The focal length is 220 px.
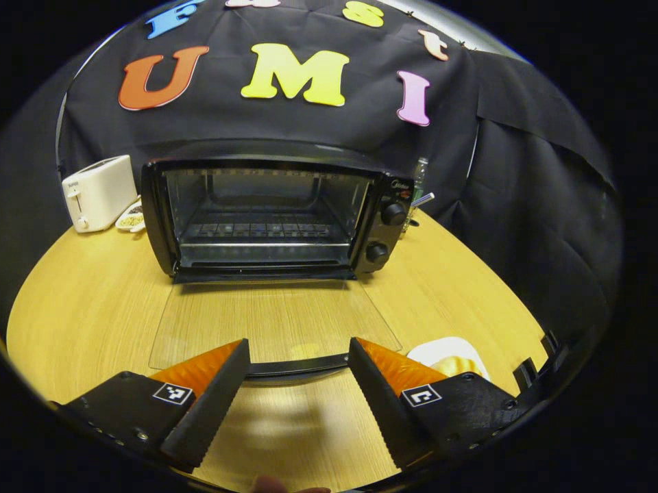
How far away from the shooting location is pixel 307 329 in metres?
0.24

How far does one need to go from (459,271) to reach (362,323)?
0.969ft

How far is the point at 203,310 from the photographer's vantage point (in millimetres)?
229

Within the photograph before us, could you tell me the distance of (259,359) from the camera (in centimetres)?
19.4

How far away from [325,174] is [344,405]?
0.28 meters

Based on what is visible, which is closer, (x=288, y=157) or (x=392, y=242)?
(x=288, y=157)

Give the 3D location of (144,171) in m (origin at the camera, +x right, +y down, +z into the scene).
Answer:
(-0.189, -0.093, 0.155)

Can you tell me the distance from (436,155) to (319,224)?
0.71m

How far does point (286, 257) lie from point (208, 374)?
228mm

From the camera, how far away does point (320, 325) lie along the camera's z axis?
0.831 feet

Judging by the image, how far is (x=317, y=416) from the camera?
0.15 metres

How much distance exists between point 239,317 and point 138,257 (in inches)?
8.92

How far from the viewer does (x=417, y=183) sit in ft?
1.90

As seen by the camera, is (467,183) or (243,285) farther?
(467,183)

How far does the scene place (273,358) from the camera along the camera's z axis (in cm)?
20.0

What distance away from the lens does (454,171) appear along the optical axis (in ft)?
2.67

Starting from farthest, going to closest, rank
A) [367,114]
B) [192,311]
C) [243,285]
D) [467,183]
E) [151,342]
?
[467,183]
[367,114]
[243,285]
[192,311]
[151,342]

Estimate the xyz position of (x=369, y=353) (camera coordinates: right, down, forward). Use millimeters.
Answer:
(26, 74, 119)

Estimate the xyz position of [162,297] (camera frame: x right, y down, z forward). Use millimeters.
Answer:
(-220, 77, 222)

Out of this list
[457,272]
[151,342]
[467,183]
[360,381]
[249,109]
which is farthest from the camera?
[467,183]

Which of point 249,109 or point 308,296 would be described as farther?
point 249,109

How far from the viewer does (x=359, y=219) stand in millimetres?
285

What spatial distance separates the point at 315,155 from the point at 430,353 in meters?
0.32
